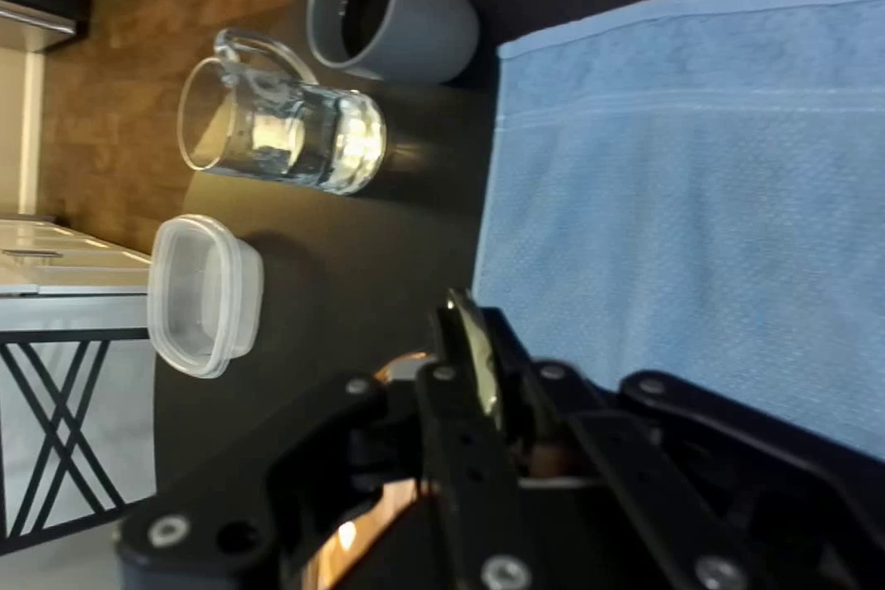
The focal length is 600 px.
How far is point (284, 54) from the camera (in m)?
0.613
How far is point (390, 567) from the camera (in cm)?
8.0
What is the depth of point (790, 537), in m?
0.100
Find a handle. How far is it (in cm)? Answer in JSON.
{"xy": [235, 39], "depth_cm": 56.4}
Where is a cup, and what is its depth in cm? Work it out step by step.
Position in the image: (271, 127)
Edges: (182, 94), (384, 127)
Apparent size = √((384 − 182)² + (127 − 94)²) = 205 px
Real size ≈ 17.2 cm
Distance from the camera = focal length × real size / apparent size = 600 × 17.2 / 205 = 50.3 cm
